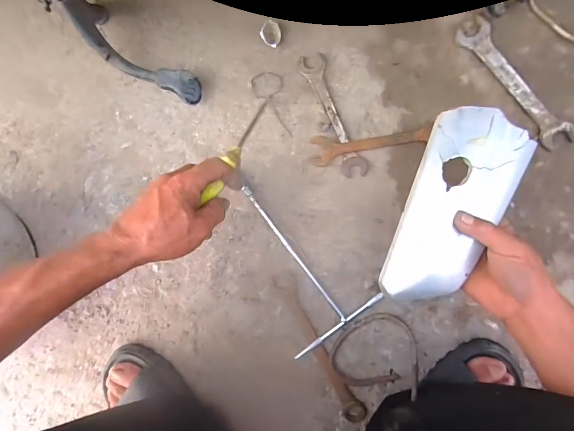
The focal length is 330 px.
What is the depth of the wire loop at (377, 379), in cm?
47.5
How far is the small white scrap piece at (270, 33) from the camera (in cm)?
48.9
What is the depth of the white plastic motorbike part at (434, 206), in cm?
37.0
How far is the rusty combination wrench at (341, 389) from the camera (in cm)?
50.4
